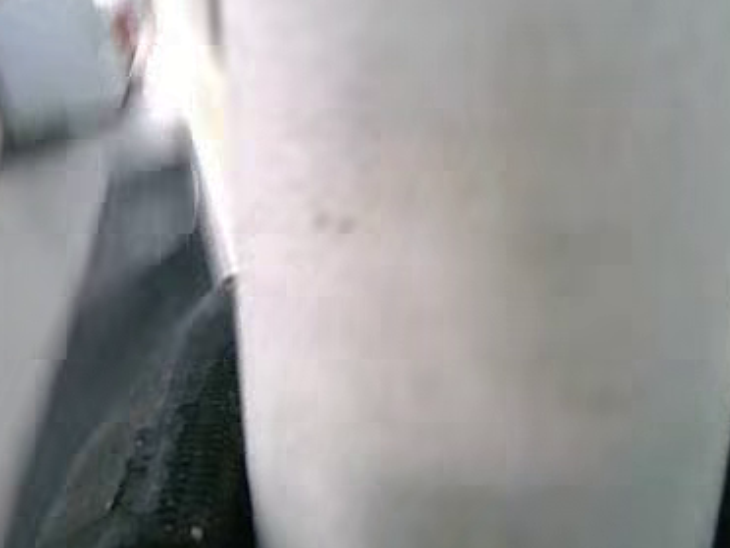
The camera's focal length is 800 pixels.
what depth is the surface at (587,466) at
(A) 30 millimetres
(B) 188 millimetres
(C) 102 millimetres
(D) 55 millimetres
D
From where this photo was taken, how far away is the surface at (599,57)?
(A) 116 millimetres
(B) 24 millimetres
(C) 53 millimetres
C
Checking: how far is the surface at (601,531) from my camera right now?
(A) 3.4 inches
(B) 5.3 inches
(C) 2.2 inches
C
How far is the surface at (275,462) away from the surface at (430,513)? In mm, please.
12 millimetres
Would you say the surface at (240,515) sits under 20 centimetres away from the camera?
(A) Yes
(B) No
A
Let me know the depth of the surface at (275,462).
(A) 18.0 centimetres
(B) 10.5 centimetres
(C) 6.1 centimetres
C
